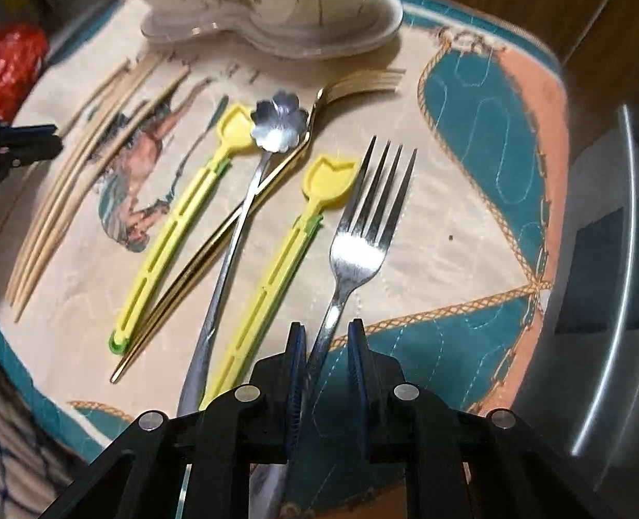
| the surface at (276,27) distance to camera | 13 centimeters. |
| the surface at (189,195) observed depth | 14 centimeters. |
| Euclidean distance the surface at (375,493) to the surface at (476,229) | 13 centimeters. |
| estimated depth of the surface at (271,189) | 14 centimeters. |
| the surface at (375,493) distance from viewpoint | 11 centimeters. |
| straight-line distance the surface at (337,228) to the surface at (276,27) | 11 centimeters. |
| distance camera to the surface at (476,229) | 13 centimeters. |
